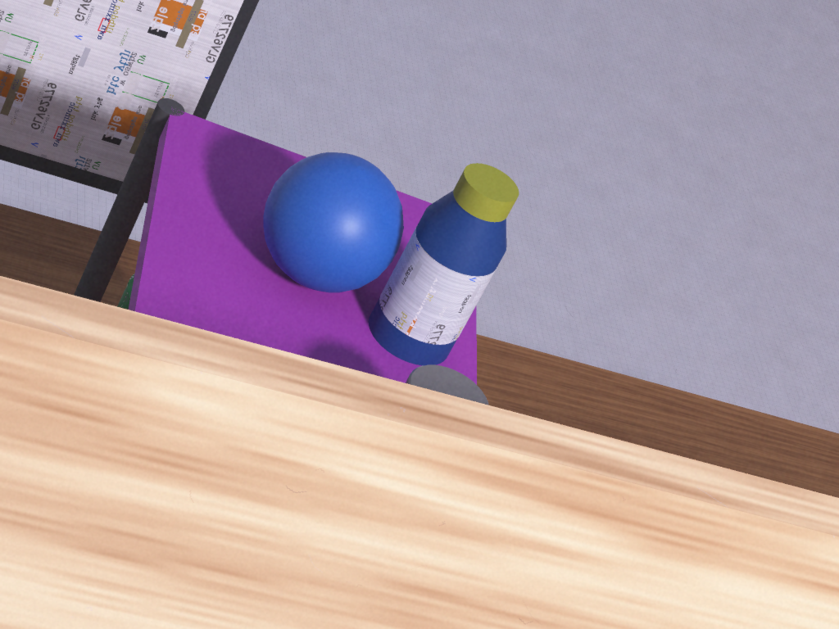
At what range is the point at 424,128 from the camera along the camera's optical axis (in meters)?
3.417

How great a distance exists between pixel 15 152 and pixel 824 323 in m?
2.007

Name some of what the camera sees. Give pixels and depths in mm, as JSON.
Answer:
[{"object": "bottle", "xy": [445, 268], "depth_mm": 1260}]

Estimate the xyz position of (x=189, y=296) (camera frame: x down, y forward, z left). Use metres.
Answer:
(-0.009, 1.260, 0.114)

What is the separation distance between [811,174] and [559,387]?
1.947 meters

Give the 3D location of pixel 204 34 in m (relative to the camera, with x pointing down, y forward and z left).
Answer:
(-0.174, 1.582, 0.134)

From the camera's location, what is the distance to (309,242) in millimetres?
1265

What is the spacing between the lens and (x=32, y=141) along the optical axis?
1.621 metres

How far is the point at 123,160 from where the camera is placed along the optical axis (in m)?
1.636

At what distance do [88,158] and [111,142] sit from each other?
1.9 centimetres

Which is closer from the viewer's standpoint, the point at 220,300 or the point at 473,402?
the point at 473,402

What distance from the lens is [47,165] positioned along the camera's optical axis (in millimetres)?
1634

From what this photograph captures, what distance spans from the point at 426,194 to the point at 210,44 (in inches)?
67.23

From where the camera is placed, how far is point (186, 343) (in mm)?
752

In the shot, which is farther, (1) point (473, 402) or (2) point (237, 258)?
(2) point (237, 258)

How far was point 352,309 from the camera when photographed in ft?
4.296

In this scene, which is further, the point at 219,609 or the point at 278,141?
the point at 278,141

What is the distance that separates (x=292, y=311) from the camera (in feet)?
4.221
